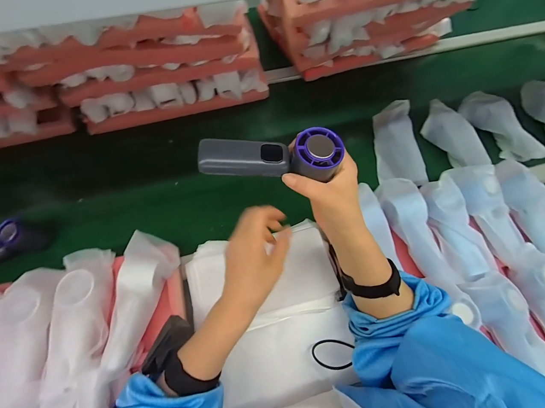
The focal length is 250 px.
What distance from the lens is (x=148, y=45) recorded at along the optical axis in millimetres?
480

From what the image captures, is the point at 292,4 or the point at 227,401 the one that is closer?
the point at 227,401

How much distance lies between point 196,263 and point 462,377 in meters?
0.377

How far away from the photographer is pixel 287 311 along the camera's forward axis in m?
0.426

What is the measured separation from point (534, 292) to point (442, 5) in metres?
0.607

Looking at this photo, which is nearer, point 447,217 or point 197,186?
point 447,217

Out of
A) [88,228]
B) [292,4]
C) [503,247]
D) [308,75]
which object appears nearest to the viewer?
[503,247]

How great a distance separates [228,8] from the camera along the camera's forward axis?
43.1 cm

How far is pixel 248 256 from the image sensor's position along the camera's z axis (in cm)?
30.2

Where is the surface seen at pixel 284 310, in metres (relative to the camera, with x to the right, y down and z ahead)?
(0.021, 0.179, 0.428)

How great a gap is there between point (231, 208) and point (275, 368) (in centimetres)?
46.4

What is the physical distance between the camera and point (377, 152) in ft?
1.874

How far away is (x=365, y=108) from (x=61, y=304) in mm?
1003

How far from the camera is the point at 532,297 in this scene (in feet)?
1.329

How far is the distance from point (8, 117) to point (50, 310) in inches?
17.90

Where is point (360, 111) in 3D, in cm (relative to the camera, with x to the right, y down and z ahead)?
(33.2, -35.1, 96.5)

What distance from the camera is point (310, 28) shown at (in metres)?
0.549

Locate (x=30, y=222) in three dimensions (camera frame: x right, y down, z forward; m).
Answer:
(-0.447, 0.035, 0.471)

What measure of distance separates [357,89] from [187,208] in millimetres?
717

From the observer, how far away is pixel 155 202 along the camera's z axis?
0.676 metres

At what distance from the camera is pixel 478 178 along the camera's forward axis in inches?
17.14

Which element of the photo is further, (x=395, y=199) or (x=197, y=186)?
(x=197, y=186)

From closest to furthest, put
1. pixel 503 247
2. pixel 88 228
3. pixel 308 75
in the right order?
pixel 503 247
pixel 88 228
pixel 308 75
